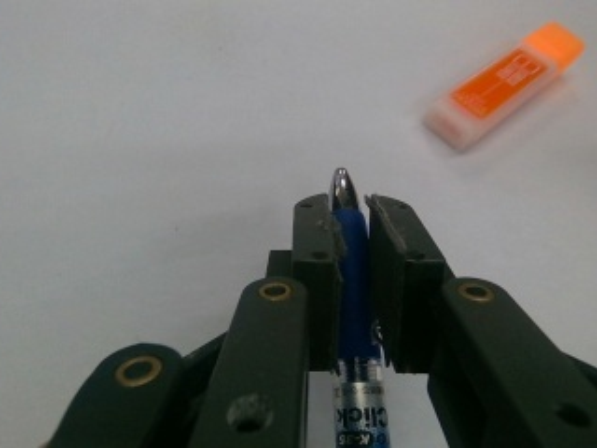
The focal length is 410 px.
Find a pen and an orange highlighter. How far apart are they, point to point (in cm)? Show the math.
Pen: pixel (359, 394), depth ≈ 8.1 cm
Orange highlighter: pixel (487, 98), depth ≈ 18.2 cm
Gap in the image plane ≈ 11.6 cm
Depth gap = 18.2 − 8.1 = 10.1 cm
Distance = √(gap in the image plane² + depth gap²) = √(11.6² + 10.1²) = 15.4 cm
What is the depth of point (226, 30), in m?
0.202
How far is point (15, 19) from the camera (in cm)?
18.0
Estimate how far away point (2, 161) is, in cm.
13.9
